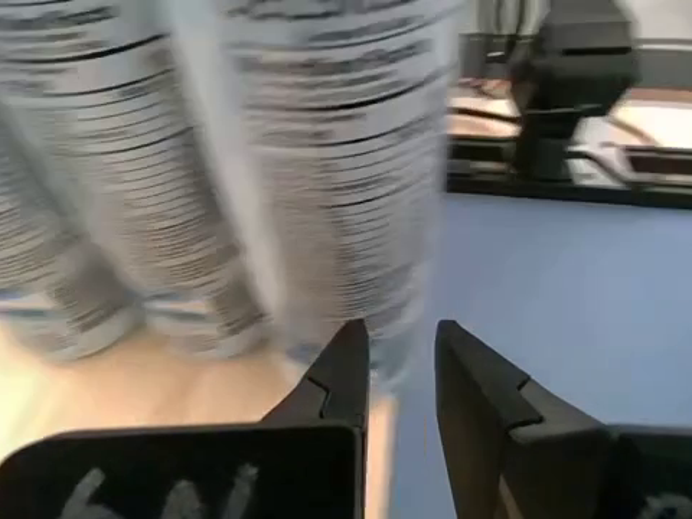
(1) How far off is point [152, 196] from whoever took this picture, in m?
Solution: 0.117
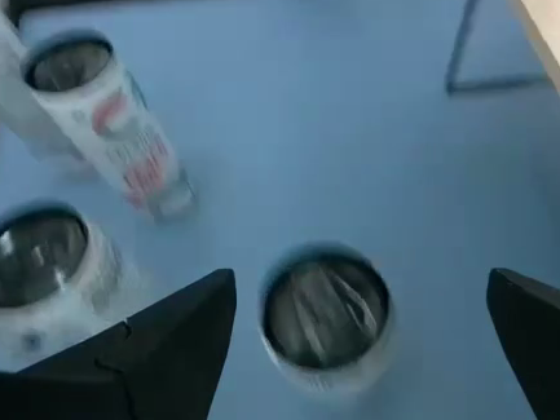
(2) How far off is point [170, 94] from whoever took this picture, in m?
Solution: 0.498
